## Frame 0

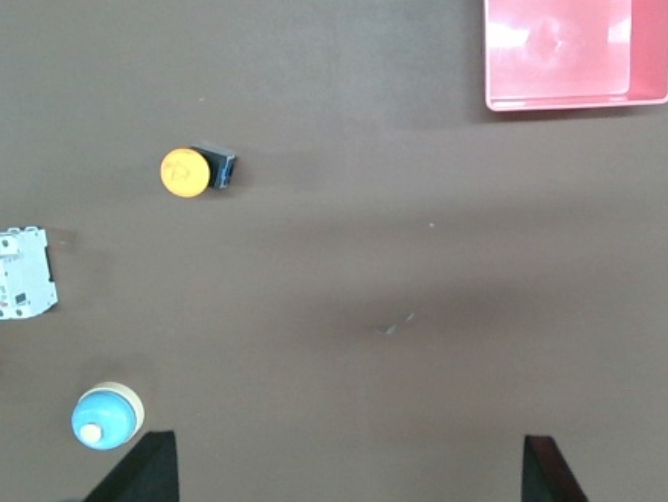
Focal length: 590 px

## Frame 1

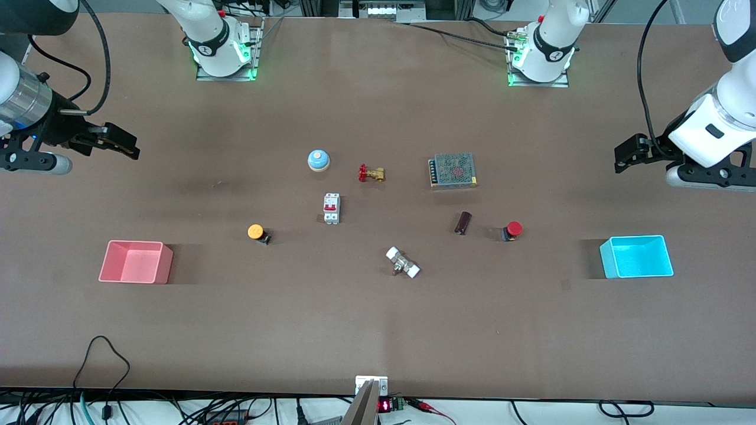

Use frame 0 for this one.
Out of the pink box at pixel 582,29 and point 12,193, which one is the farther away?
point 12,193
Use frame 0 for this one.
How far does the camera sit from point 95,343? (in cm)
approximately 61.3 cm
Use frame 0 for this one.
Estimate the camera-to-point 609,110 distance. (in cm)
approximately 50.0 cm
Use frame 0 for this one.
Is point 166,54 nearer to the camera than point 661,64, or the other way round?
point 661,64
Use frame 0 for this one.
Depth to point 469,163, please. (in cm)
approximately 52.6 cm
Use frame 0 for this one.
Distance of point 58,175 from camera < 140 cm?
yep
